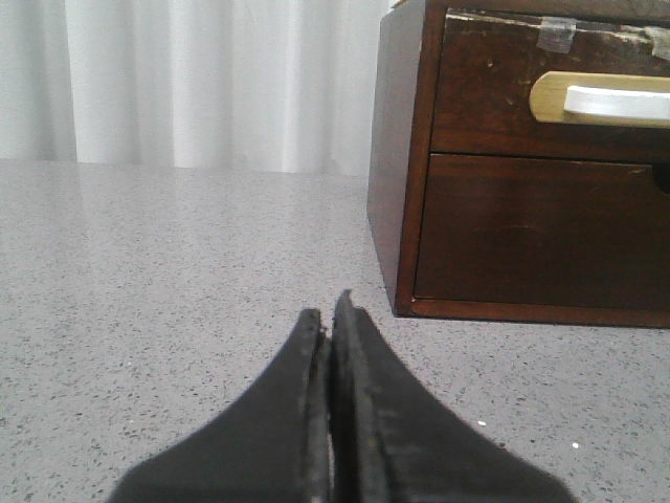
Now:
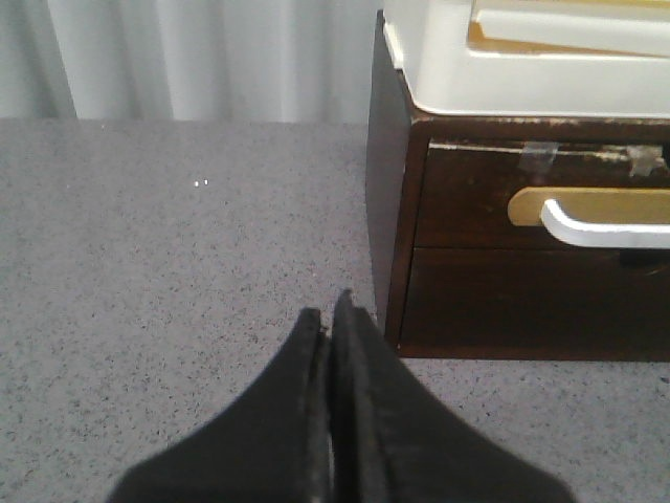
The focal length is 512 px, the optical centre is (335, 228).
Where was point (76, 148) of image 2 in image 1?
[71, 181]
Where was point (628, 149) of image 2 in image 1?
[647, 30]
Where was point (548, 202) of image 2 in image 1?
[572, 87]
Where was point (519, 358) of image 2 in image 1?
[553, 322]
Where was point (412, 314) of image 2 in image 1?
[429, 250]
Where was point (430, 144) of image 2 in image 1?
[447, 14]
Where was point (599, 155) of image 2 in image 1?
[618, 35]
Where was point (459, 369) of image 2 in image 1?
[483, 332]
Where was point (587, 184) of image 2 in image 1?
[611, 69]
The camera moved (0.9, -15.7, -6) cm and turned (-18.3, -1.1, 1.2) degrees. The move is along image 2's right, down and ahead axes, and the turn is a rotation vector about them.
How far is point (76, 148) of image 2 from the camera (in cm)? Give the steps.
Same point in image 1: (71, 181)
Lens distortion: small
Without the rotation = (71, 181) rotated by (18.3, 1.1, -1.2) degrees = (59, 12)
Parallax in y = 12 - 148 = -136 px
Pixels from centre = 12 - 228 = -216 px
Depth = (focal length * move down - pixels from centre * move ahead) / parallax = (512 * (-15.7) - (-216) * (-6)) / (-136) = (-8038.4 - 1296) / (-136) = -9334.4 / (-136) = 68.6 cm
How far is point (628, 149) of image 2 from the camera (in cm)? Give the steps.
Same point in image 1: (647, 30)
Lens distortion: small
Without the rotation = (647, 30) rotated by (18.3, 1.1, -1.2) degrees = (722, -207)
Parallax in y = -207 - 149 = -356 px
Pixels from centre = -207 - 228 = -435 px
Depth = (focal length * move down - pixels from centre * move ahead) / parallax = (512 * (-15.7) - (-435) * (-6)) / (-356) = (-8038.4 - 2610) / (-356) = -10648.4 / (-356) = 29.9 cm
